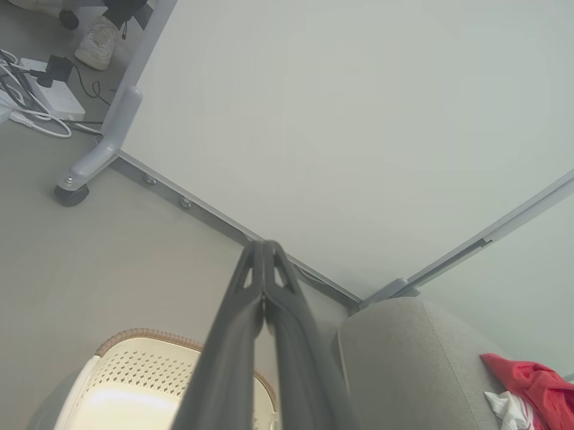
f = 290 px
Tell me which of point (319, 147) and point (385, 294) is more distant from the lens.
Point (385, 294).
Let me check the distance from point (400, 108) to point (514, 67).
8.5 inches.
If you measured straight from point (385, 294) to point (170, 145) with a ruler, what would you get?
30.9 inches.
